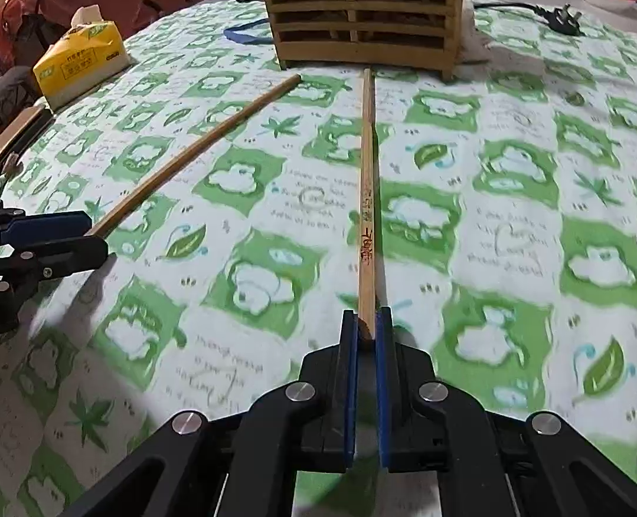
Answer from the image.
What distance is the printed chopstick at x=368, y=206 from the camera at? Roughly is fine.
=> 16 centimetres
Determine the additional camera distance of point x=577, y=38 over point x=286, y=410. Roughly is fine.
=> 18 centimetres
Less than 9 centimetres between the lens and point x=415, y=55?
=> nope
Along the viewing direction, how far away is point x=115, y=136? Roughly is fine.
=> 25 centimetres
Looking at this photo, what's the depth of point x=395, y=165? Roughly is fine.
=> 18 centimetres
Is point x=327, y=228 nearer than 7 centimetres to the camera or not?
=> nope
